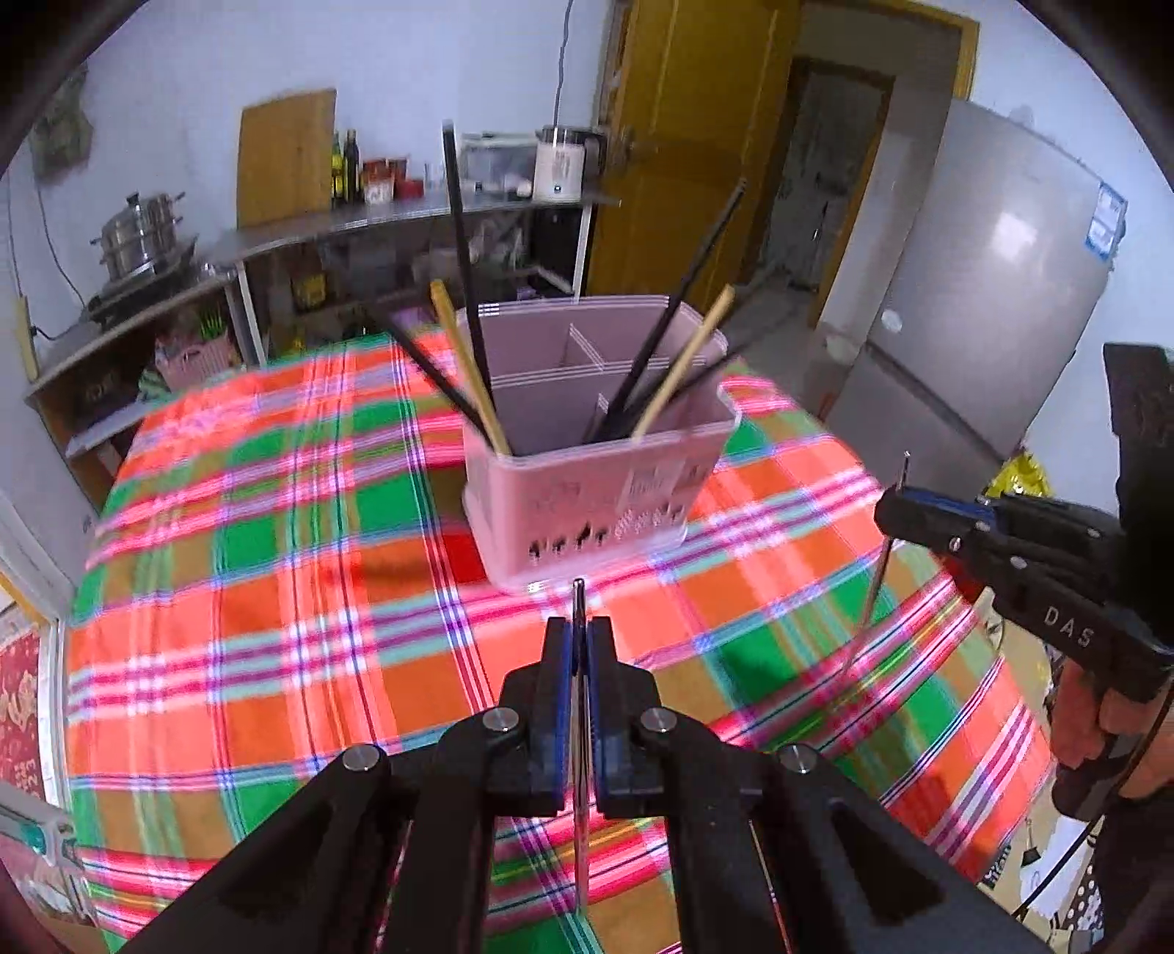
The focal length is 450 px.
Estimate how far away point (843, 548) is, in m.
0.33
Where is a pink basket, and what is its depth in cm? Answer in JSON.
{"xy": [556, 511], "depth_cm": 23.9}
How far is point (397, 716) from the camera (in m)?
0.21
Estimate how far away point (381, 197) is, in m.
1.03
